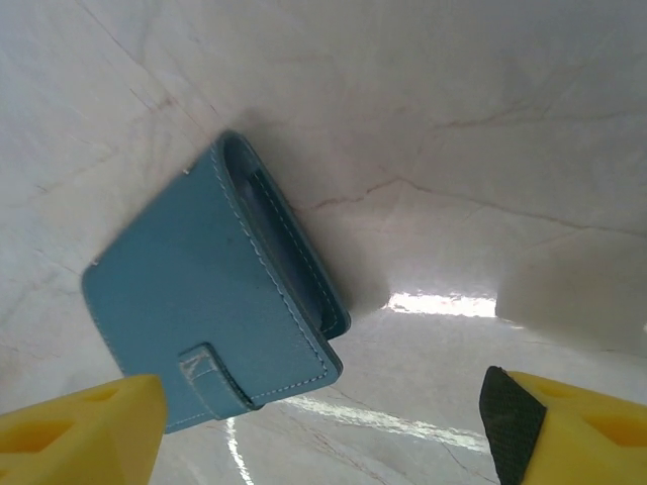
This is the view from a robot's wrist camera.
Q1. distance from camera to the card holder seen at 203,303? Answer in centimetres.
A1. The depth is 13.0 centimetres.

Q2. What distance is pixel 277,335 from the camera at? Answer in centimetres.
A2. Estimated at 11.7 centimetres.

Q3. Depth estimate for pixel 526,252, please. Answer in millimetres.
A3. 100 millimetres.

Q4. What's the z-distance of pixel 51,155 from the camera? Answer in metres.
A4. That's 0.175 metres.

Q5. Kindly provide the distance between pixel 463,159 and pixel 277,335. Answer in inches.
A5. Straight line: 2.8 inches.

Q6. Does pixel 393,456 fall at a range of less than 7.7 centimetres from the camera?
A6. No.

